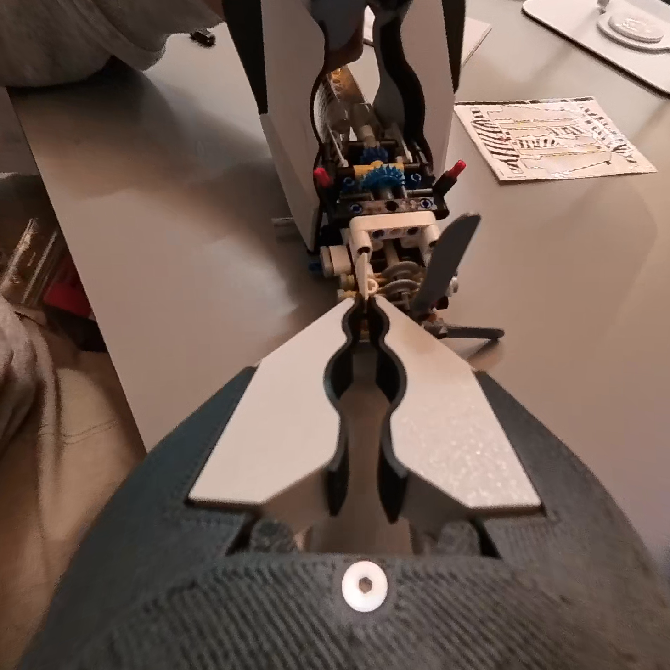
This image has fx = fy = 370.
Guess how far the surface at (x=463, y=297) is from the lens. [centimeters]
around 20.9 centimeters

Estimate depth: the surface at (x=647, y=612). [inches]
around 1.9 inches

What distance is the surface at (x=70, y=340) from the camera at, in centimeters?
around 31.7 centimeters

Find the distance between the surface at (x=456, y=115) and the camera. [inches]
around 11.8 inches

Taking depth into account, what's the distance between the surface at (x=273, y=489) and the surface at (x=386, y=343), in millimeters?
around 51 millimeters

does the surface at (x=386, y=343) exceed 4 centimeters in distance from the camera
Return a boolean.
true

